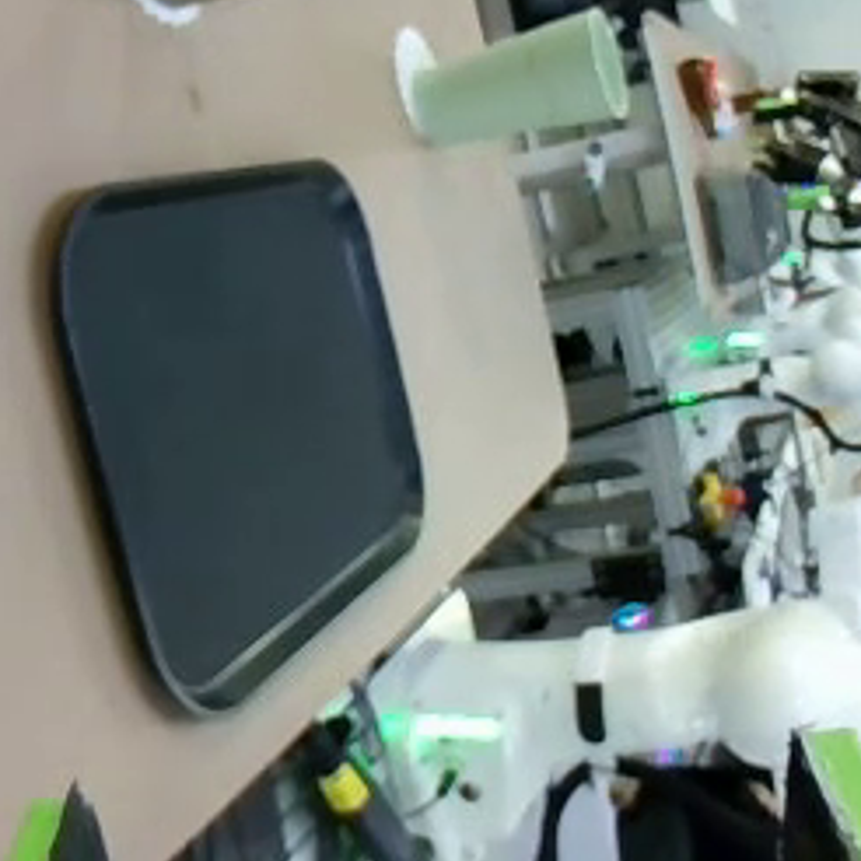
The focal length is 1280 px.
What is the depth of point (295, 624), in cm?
69.0
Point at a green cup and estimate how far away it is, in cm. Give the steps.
Location: (558, 75)
Opposite edges: (508, 41), (520, 131)
Size in the image = sqrt((520 - 508)^2 + (131 - 41)^2) = 91 px
Actual size: about 7.1 cm
Depth = focal length * actual size / size in the image = 1280 * 7.1 / 91 = 99.9 cm
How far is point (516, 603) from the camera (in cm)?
299.3
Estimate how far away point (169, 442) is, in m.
0.619
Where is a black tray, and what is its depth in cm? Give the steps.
Location: (229, 348)
Opposite edges: (188, 181), (299, 647)
Size in the image = sqrt((299 - 188)^2 + (647 - 181)^2) = 479 px
Actual size: about 25.9 cm
Depth = focal length * actual size / size in the image = 1280 * 25.9 / 479 = 69.2 cm
